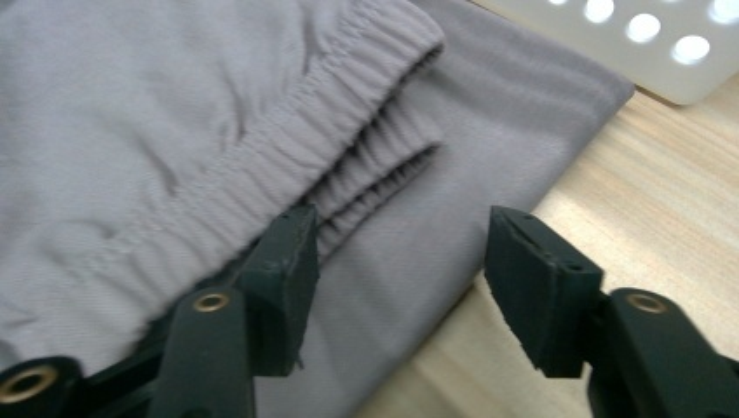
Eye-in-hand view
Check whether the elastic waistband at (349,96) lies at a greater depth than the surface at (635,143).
Nope
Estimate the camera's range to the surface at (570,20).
4.9 in
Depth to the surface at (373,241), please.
3.9 in
